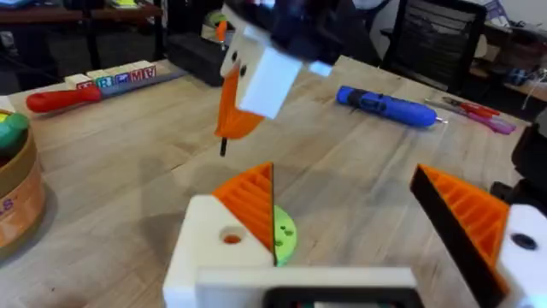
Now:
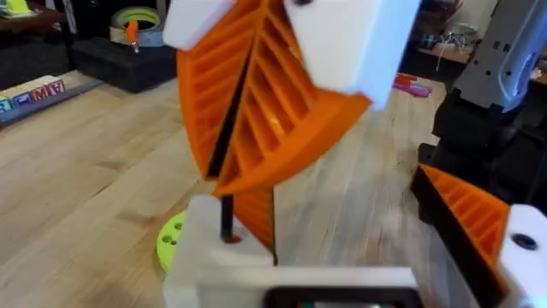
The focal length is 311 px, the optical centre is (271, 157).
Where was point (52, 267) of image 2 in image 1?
[126, 225]
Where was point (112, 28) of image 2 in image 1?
[204, 26]
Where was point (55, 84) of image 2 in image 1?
[149, 69]
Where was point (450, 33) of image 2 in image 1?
[545, 71]
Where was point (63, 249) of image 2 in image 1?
[137, 212]
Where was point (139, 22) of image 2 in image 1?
[228, 23]
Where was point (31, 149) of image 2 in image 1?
[122, 121]
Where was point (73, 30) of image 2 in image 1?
[164, 24]
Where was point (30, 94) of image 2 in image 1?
[128, 75]
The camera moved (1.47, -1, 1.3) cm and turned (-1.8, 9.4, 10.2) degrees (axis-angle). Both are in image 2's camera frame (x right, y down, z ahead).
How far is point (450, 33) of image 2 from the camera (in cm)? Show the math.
In image 1: (545, 71)
Lens distortion: small
Without the rotation = (545, 71) rotated by (1.8, -9.4, -10.2) degrees = (450, 32)
Disparity in y = 32 − 33 = -1 px, too small to triangulate
Estimated depth ≈ 192.0 cm
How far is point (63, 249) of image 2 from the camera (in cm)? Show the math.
In image 1: (137, 212)
Lens distortion: small
Without the rotation = (137, 212) rotated by (1.8, -9.4, -10.2) degrees = (85, 236)
Disparity in x = 85 − 63 = 22 px
Pixels from centre = 85 − 271 = -186 px
Depth = (focal length × move right − pixels from centre × move ahead) / disparity = (311 × 1.47 − (-186) × 1.3) / 22 = (457.17 − (-241.8)) / 22 = 698.97 / 22 = 31.8 cm
